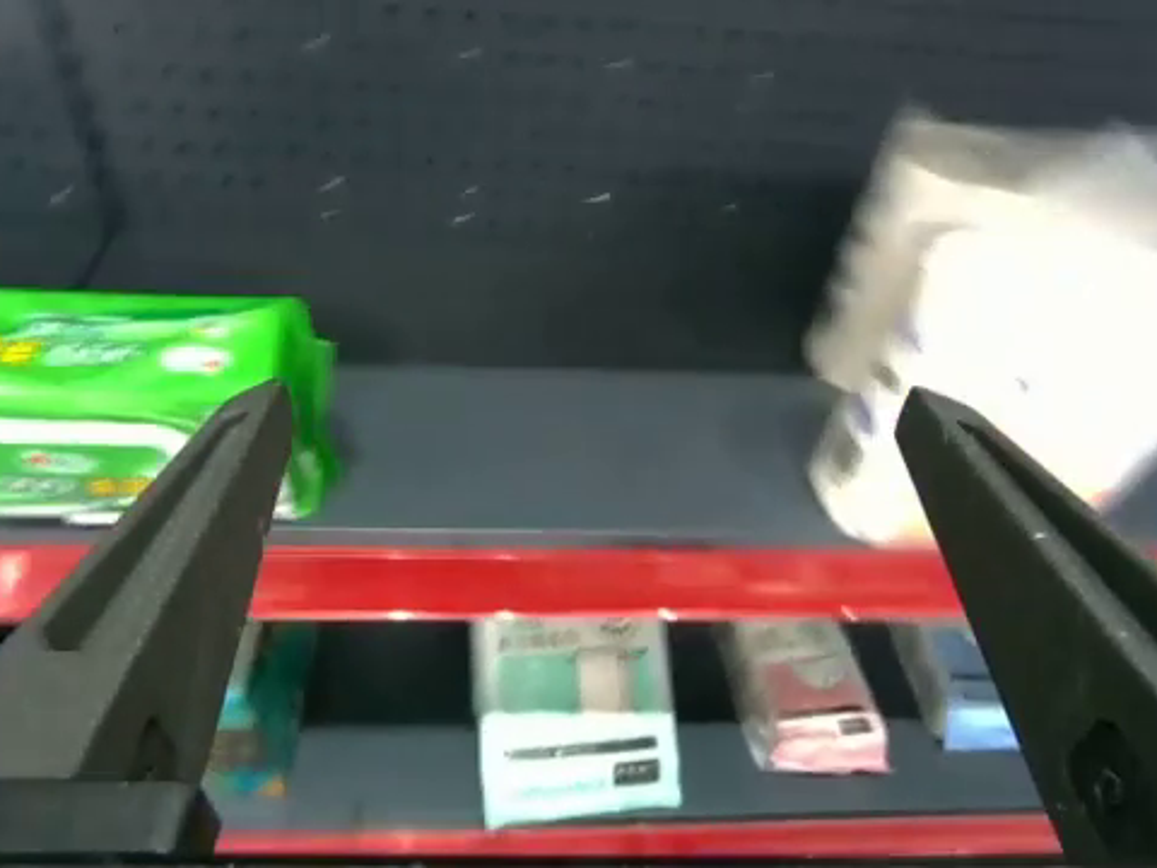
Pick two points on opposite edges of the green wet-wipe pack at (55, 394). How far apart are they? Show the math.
Actual span ≈ 10.2 cm
Opposite edges: (52, 516), (59, 292)
Apparent span = sqrt((59 - 52)^2 + (516 - 292)^2) = 224 px
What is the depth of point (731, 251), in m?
0.606
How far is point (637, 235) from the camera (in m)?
0.601
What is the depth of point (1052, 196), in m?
0.391
